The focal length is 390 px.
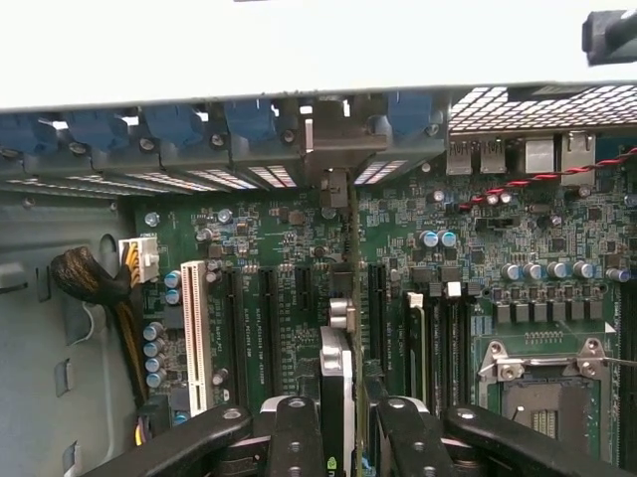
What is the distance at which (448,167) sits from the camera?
20.4 cm

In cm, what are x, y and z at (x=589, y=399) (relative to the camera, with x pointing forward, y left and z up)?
(22.4, -15.8, -9.1)

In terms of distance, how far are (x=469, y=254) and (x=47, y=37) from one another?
20.7cm

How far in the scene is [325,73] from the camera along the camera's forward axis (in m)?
0.070

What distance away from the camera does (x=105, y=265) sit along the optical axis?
0.674 feet

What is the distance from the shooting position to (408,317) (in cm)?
21.5

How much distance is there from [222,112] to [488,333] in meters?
0.191

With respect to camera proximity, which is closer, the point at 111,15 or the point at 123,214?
the point at 111,15

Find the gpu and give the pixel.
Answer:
(342, 329)

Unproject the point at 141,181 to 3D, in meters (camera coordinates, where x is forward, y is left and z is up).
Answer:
(0.146, 0.066, 0.023)

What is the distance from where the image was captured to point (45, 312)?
0.523 feet

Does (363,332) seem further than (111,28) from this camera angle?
Yes

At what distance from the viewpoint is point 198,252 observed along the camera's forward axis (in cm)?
22.3

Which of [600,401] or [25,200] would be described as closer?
[25,200]

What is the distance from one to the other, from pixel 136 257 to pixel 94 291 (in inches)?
1.60

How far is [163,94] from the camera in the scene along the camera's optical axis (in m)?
0.071

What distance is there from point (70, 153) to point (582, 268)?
0.245 metres

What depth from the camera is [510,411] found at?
22.4cm
